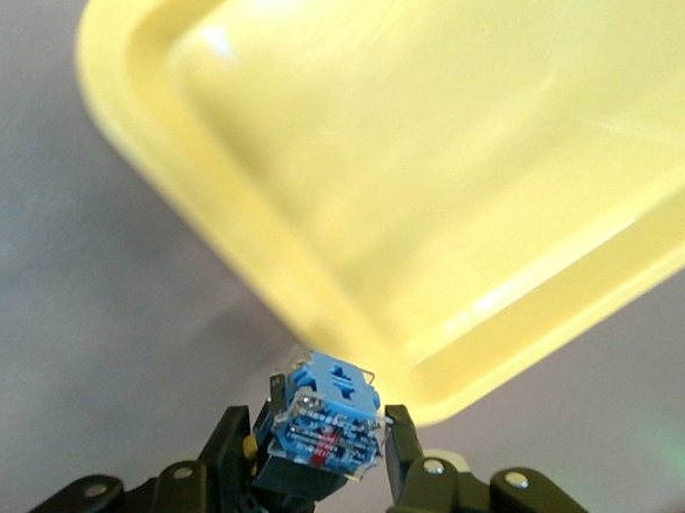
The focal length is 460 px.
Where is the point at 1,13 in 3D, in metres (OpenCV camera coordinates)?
(-0.120, -0.086, 0.162)

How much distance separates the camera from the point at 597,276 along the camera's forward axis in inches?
10.33

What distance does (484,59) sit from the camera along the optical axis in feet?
0.672

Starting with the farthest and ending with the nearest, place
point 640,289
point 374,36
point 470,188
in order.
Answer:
1. point 640,289
2. point 470,188
3. point 374,36

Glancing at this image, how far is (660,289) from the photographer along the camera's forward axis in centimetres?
29.7

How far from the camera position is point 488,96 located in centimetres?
21.3

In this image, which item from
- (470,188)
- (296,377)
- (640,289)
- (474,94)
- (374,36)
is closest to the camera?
(296,377)

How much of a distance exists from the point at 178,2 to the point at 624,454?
0.453 meters

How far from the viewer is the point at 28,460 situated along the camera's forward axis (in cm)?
25.3

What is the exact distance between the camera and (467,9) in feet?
0.636

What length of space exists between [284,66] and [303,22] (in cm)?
1.8

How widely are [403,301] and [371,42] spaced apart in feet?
0.443

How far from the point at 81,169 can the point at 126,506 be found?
0.139m

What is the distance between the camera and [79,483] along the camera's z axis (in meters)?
0.106

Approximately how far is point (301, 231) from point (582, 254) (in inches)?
6.72

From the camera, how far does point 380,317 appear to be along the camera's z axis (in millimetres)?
259

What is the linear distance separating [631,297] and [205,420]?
257 millimetres

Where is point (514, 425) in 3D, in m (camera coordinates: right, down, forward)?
(0.126, 0.125, 0.331)

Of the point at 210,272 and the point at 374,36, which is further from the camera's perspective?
the point at 210,272

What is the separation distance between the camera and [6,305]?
0.210 m

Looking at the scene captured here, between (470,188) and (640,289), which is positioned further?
(640,289)

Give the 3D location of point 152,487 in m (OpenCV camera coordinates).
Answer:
(-0.049, 0.060, 0.116)

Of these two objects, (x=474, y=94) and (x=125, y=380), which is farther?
(x=125, y=380)
